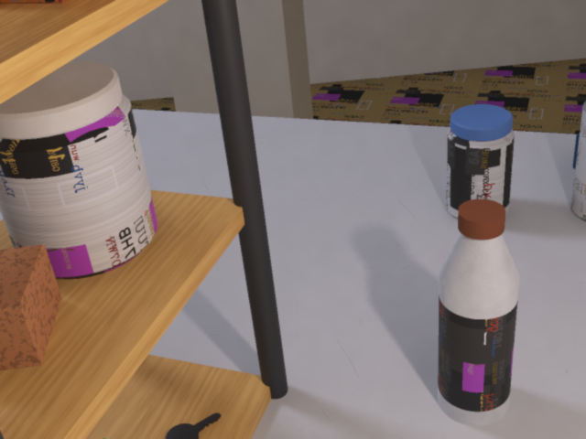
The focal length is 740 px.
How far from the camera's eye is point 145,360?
62.4cm

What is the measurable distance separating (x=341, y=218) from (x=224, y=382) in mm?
279

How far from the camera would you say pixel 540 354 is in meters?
0.605

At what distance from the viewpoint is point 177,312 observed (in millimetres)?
426

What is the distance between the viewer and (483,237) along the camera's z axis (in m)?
0.474

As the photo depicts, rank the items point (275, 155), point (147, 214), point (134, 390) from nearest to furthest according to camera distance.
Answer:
point (147, 214), point (134, 390), point (275, 155)

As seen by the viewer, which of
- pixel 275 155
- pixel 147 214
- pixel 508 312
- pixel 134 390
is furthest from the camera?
pixel 275 155

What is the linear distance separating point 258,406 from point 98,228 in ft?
0.709

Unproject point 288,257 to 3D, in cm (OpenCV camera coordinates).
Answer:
(-0.4, 3.9, 75.8)

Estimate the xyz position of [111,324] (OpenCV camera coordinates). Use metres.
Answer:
(-0.099, 0.057, 0.403)

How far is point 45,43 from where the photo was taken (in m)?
0.297

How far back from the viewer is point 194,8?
7.571 ft

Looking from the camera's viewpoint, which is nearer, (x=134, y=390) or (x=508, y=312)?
(x=508, y=312)

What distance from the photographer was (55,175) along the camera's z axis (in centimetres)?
40.1

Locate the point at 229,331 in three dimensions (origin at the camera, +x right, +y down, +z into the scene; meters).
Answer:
(-0.057, 0.101, 0.667)

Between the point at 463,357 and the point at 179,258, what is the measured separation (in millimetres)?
212

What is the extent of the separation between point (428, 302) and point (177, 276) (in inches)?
12.20

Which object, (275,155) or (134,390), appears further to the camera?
(275,155)

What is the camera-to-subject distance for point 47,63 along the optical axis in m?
0.299

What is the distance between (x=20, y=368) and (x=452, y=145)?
0.497 m

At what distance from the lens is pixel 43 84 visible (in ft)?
1.381

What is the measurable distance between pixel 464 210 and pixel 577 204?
0.332 meters
